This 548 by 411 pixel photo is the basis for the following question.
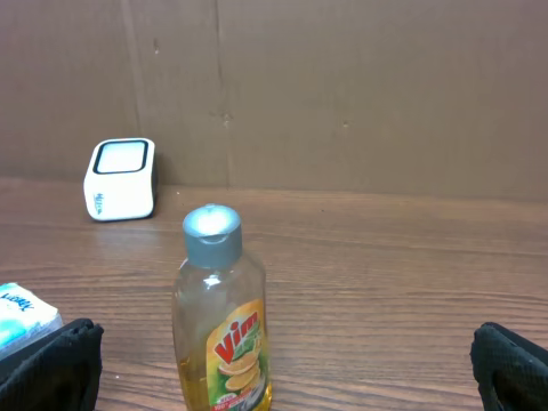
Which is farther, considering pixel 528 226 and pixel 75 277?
pixel 528 226

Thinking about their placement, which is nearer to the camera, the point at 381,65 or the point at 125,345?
the point at 125,345

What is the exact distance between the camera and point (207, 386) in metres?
0.23

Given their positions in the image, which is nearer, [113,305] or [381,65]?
[113,305]

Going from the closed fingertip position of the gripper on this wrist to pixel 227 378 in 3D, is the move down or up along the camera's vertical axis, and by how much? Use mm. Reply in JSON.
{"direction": "down", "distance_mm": 71}

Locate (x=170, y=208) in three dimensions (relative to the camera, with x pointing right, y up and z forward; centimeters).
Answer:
(-15.8, -0.4, 58.1)

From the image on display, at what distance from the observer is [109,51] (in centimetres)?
58.7

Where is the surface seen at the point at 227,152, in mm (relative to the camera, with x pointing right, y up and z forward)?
(-76, 89, 627)

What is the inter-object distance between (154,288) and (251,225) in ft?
0.55

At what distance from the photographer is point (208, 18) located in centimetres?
54.0

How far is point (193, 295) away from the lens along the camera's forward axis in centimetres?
20.9

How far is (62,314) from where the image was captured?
1.222ft

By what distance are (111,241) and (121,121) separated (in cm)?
23.9

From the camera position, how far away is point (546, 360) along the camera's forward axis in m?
0.07

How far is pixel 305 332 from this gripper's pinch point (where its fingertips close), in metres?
0.26

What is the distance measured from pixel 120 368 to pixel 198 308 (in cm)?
15.4

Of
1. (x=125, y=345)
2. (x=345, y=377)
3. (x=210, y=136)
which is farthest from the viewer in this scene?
(x=210, y=136)

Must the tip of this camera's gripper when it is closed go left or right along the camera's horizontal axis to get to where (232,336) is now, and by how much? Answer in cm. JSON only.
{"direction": "left", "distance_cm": 2.9}

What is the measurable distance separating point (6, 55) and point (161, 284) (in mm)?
502

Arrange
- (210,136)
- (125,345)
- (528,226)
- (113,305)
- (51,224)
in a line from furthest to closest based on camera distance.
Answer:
(210,136), (51,224), (528,226), (113,305), (125,345)

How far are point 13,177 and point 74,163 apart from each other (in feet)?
0.41

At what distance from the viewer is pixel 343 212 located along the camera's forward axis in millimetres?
552

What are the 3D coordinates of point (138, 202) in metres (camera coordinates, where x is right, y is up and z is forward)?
(-0.191, 0.004, 0.537)

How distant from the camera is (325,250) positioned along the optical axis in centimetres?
46.2

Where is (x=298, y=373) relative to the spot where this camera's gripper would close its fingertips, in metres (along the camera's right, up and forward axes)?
(0.015, -0.102, 0.204)

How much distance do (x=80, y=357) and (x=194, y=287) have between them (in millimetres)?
124

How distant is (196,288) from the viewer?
0.21 meters
